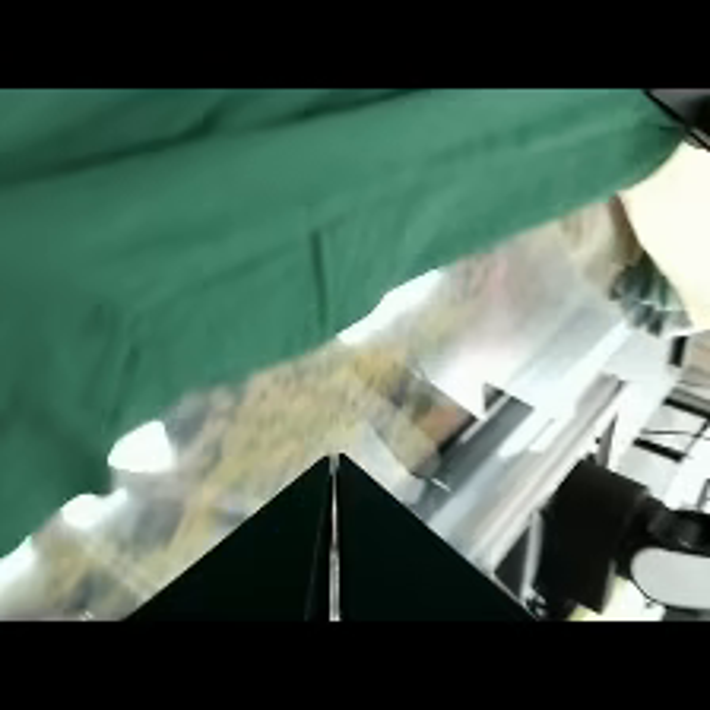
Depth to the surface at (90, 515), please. 30.8 centimeters
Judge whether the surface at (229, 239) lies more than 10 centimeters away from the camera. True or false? True
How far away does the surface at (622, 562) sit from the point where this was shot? 70.3 centimeters
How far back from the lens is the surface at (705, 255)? 73.4 centimeters
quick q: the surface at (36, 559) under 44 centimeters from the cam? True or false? True
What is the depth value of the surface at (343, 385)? 42.3 centimeters
